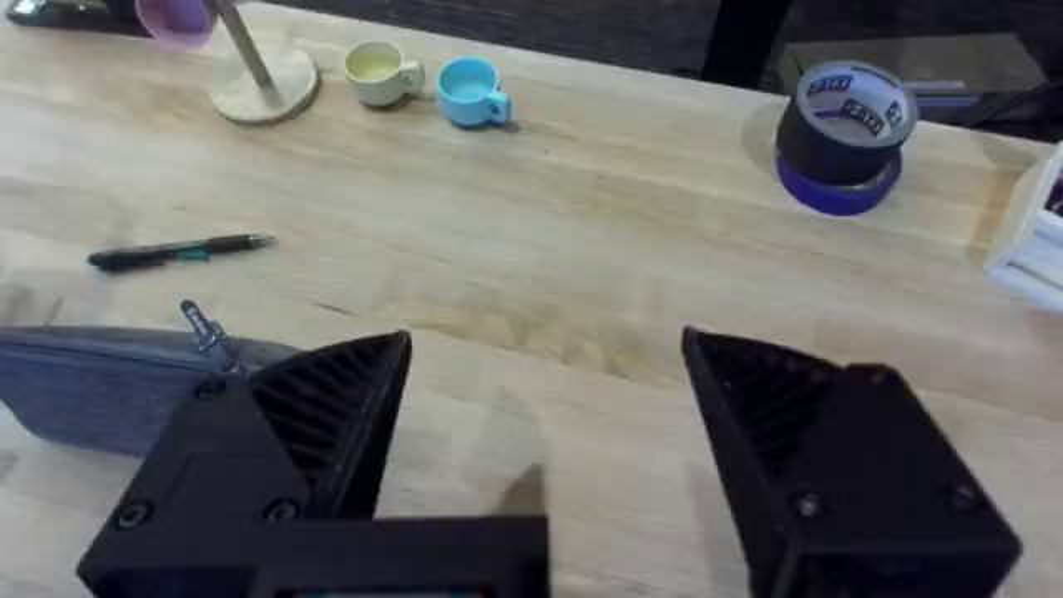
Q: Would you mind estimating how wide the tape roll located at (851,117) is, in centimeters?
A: 8.8 cm
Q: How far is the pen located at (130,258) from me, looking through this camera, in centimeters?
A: 49.0 cm
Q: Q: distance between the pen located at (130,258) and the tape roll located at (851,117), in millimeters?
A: 615 mm
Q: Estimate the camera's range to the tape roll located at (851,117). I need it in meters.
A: 0.527 m
